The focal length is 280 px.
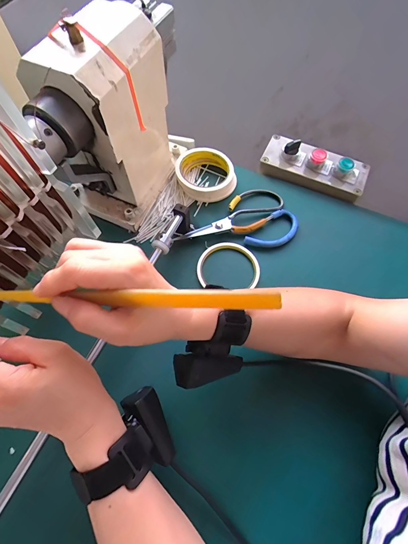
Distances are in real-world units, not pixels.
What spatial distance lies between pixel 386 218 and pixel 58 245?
0.476 metres

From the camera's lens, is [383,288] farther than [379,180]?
No

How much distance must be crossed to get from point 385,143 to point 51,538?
93.0 cm

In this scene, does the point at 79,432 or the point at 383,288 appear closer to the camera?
the point at 79,432

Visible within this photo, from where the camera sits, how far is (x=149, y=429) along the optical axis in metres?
0.272

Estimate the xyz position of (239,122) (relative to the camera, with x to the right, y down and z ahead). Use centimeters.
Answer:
(15.5, -65.0, 123.8)

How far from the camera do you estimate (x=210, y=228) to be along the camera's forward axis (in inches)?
17.10

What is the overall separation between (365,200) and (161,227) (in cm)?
93.8

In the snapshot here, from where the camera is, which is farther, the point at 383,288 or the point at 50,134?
the point at 383,288

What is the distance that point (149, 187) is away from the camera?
45.4 cm

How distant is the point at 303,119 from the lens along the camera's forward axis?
938 millimetres

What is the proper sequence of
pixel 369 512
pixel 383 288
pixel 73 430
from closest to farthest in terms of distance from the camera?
pixel 73 430 < pixel 369 512 < pixel 383 288

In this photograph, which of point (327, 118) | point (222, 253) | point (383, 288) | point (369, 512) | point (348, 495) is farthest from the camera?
point (327, 118)

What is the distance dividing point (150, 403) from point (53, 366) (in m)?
0.110

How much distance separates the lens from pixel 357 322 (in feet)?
0.956

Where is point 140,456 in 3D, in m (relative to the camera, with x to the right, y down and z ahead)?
(-0.051, 0.150, 0.232)

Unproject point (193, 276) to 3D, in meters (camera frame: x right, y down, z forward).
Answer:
(-0.015, 0.006, 0.407)

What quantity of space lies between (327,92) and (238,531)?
36.09 inches

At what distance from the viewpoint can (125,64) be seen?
0.301m

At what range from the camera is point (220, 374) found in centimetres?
29.2

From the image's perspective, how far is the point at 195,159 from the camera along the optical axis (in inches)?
19.26

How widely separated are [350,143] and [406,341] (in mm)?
954

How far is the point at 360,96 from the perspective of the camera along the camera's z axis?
68.7 centimetres
